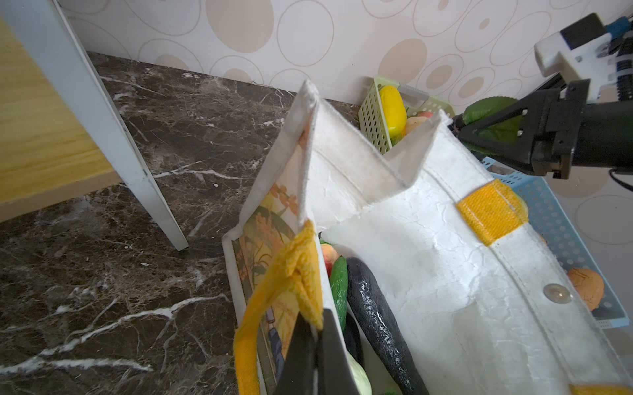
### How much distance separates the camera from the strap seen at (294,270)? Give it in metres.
Approx. 0.08 metres

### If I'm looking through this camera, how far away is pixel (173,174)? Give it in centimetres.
Approx. 30 centimetres

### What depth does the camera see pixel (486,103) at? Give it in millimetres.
Approx. 273 millimetres

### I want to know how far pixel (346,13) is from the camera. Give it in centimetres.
Approx. 38 centimetres

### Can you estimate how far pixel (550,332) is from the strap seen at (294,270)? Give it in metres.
Approx. 0.22 metres

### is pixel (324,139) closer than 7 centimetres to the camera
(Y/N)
N

